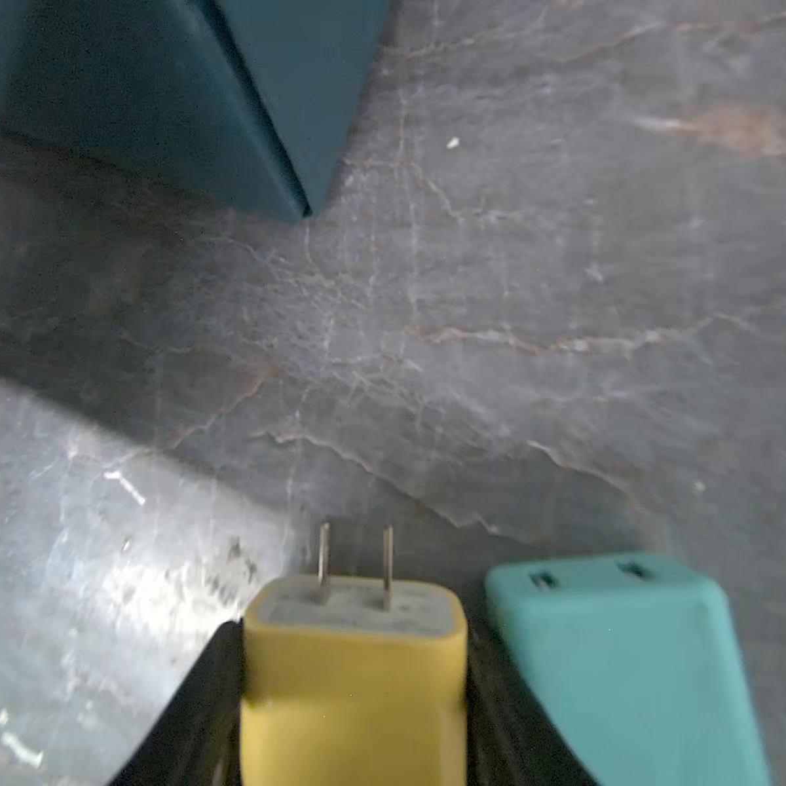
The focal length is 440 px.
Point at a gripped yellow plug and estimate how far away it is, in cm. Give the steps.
Location: (353, 688)
Endpoints: (244, 656), (466, 656)
Size in the image = 466 - 244 = 222 px
Actual size: about 3.9 cm
Distance = focal length * actual size / size in the image = 440 * 3.9 / 222 = 7.7 cm
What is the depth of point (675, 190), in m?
0.11
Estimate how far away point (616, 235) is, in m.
0.11
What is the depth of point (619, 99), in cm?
10.9
